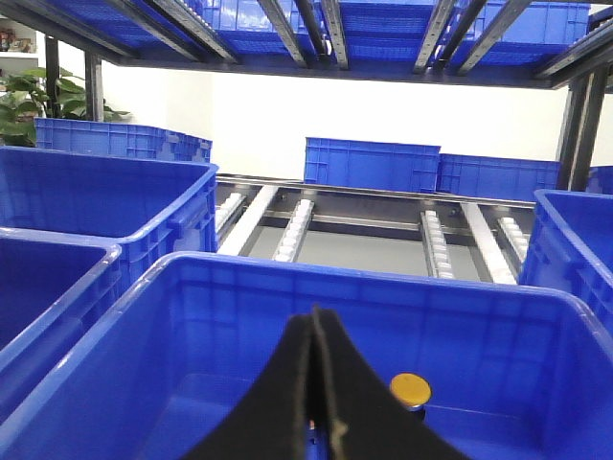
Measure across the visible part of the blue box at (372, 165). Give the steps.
True size ≈ 41.1 cm
Opposite edges: (306, 161), (436, 169)
Size in the image = √((436 - 306)² + (169 - 161)²) = 130 px
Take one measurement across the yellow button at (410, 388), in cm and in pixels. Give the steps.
True size ≈ 3.6 cm
Opposite edges: (397, 375), (424, 402)
Size in the image = √((424 - 397)² + (402 - 375)²) = 38 px
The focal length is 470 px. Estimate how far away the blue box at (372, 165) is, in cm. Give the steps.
Distance = focal length × true size / size in the image = 470 × 41.1 / 130 = 148.6 cm
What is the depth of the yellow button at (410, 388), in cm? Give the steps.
Distance = focal length × true size / size in the image = 470 × 3.6 / 38 = 44.5 cm
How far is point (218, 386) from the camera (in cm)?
55.0
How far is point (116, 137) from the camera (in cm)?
163.1
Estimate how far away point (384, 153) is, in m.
1.494
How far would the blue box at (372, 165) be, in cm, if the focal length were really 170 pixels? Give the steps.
Distance = focal length × true size / size in the image = 170 × 41.1 / 130 = 53.7 cm
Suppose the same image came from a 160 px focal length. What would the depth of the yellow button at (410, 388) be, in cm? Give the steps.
Distance = focal length × true size / size in the image = 160 × 3.6 / 38 = 15.2 cm
